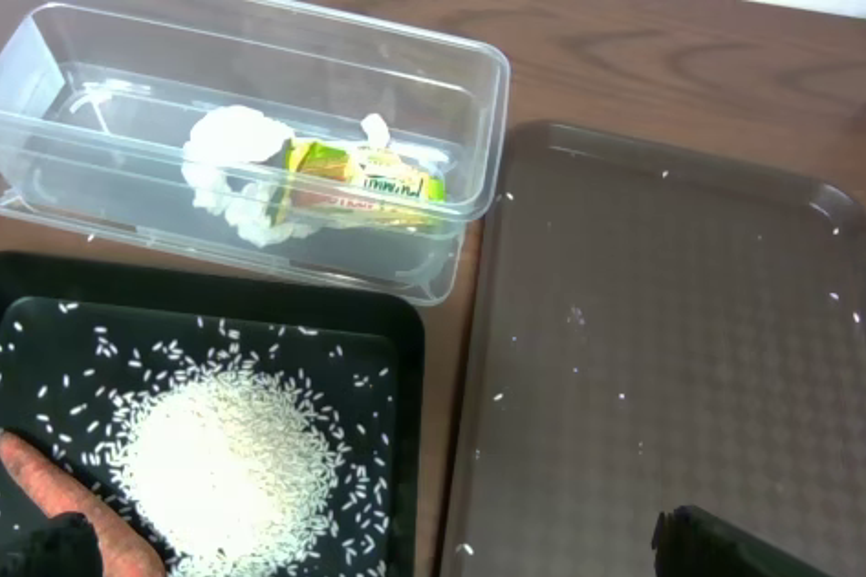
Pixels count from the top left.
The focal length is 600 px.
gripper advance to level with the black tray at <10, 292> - 27.0 cm
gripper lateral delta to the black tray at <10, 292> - 22.7 cm to the left
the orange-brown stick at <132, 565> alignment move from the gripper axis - 11.9 cm to the left, 16.1 cm down
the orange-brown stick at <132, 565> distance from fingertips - 24.5 cm
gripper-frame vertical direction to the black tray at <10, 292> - down
